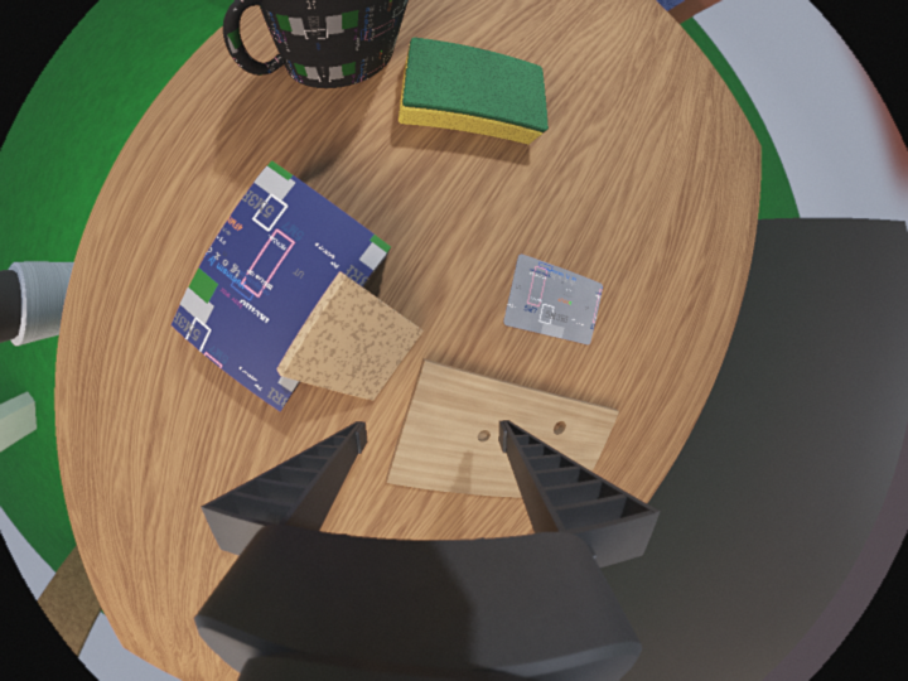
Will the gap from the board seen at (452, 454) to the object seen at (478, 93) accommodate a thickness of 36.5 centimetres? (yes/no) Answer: no
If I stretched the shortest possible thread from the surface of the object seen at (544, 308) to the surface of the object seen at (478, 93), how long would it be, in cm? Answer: 9.1
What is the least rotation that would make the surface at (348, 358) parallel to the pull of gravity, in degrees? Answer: 48
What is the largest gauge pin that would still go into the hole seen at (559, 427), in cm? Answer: 1.3
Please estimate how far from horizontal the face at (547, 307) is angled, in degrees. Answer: 0
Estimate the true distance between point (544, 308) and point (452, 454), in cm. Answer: 13.1
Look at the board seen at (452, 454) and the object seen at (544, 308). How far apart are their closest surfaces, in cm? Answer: 4.0
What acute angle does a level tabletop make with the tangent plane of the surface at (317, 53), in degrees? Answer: 87
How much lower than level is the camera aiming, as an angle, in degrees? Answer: 72
